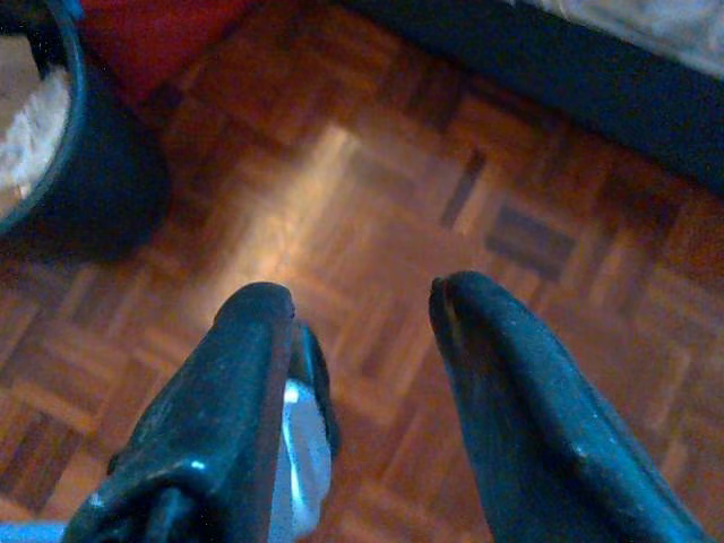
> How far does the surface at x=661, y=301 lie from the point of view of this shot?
about 0.688 metres
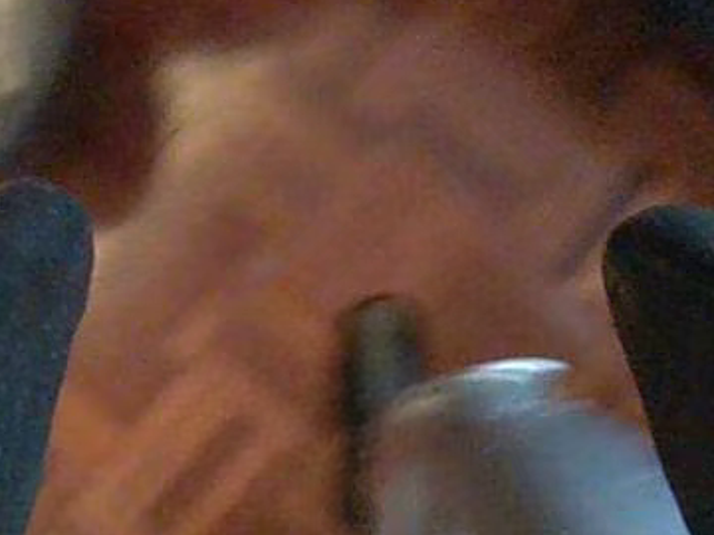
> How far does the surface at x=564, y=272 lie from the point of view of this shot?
about 0.677 metres
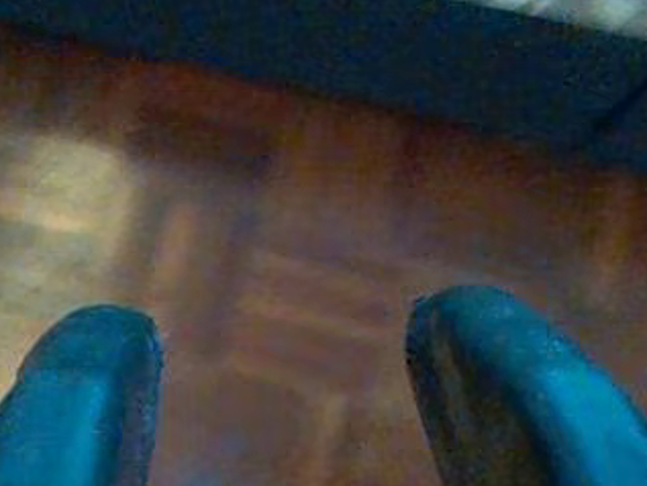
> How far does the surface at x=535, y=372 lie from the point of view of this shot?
about 0.074 metres
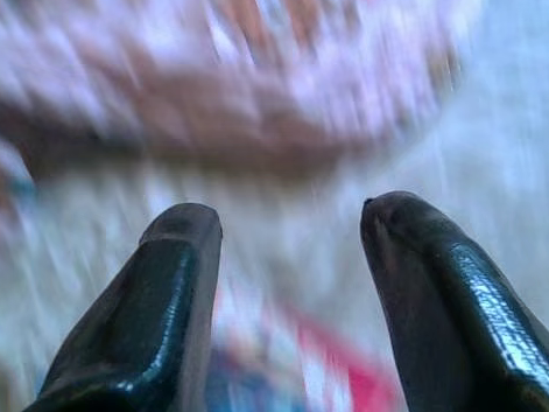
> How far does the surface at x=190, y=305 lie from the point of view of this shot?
about 0.065 metres
